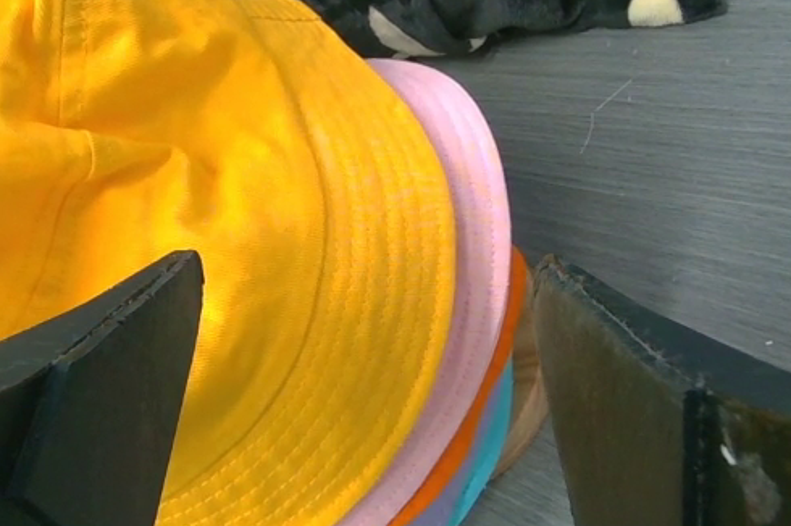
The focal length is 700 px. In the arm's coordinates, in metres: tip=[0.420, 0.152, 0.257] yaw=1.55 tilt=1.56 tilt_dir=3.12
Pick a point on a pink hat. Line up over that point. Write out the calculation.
Pink hat: at (443, 107)
Going straight down, the gripper lands at: (675, 512)
Error right in the picture ≈ -0.015 m
Error up in the picture ≈ 0.124 m
Picture right, in the arm's axes = (cos(yaw), sin(yaw)) = (cos(1.55), sin(1.55)) = (0.021, 1.000)
Picture up, in the arm's axes = (-sin(yaw), cos(yaw)) = (-1.000, 0.021)
Move = error right · picture right + error up · picture up = -0.015 · (0.021, 1.000) + 0.124 · (-1.000, 0.021) = (-0.124, -0.012) m
New position = tip + move = (0.420, 0.152) + (-0.124, -0.012) = (0.296, 0.140) m
Length of the move = √((-0.124)² + (-0.012)²) = 0.125 m
Lined up before moving (within 0.02 m)? 0.125 ≥ 0.02, so no
